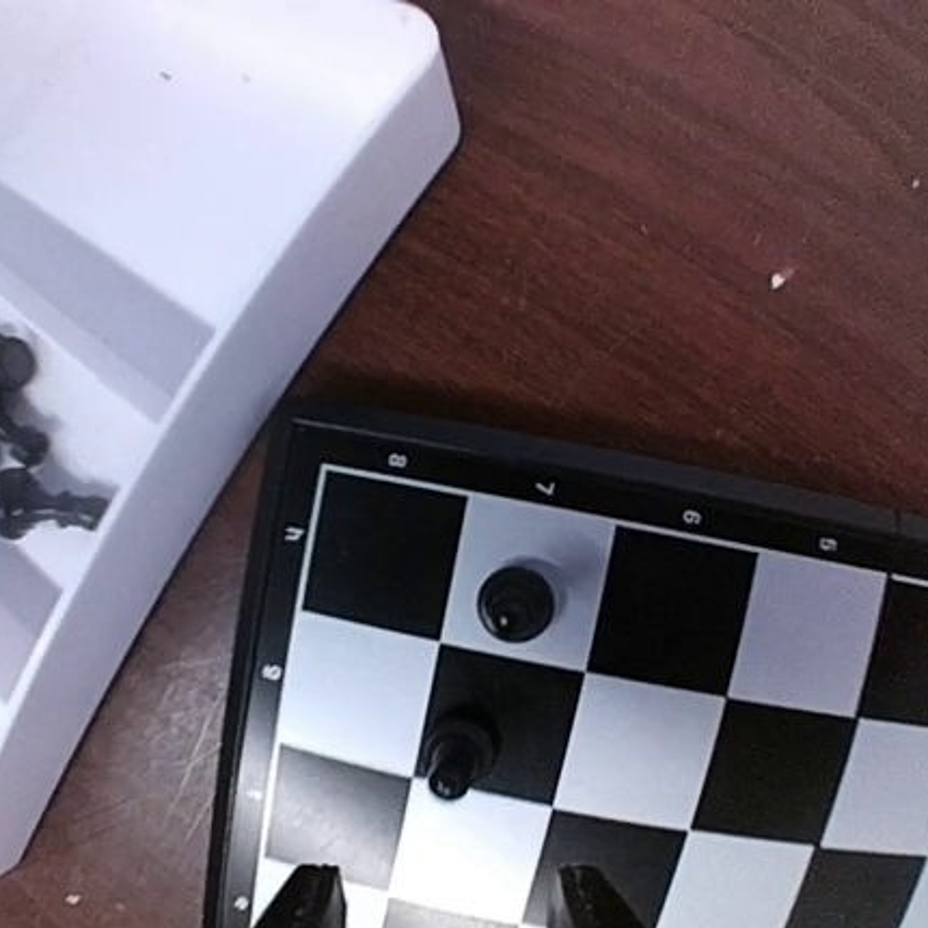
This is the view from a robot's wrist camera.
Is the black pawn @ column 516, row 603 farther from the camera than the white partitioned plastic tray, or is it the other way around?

white partitioned plastic tray

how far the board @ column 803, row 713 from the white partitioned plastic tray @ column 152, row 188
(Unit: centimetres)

21

